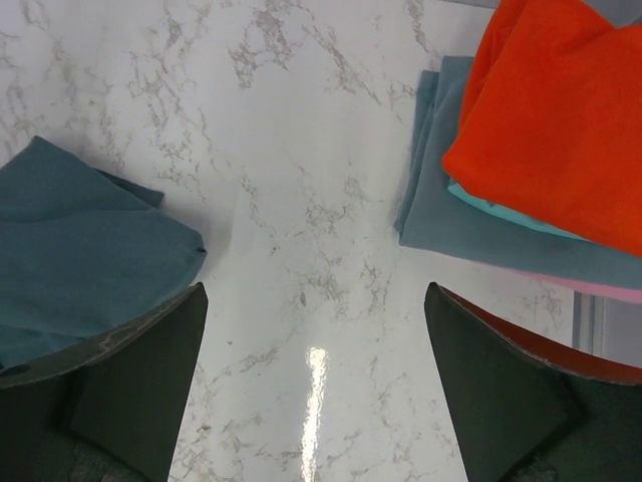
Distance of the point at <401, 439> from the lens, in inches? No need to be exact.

15 inches.

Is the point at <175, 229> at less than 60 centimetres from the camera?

yes

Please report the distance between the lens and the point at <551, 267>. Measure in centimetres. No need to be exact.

That's 34 centimetres.

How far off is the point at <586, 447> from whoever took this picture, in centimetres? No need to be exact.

That's 6 centimetres.

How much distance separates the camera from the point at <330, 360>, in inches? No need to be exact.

Estimated at 15 inches.

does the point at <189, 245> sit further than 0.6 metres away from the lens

no

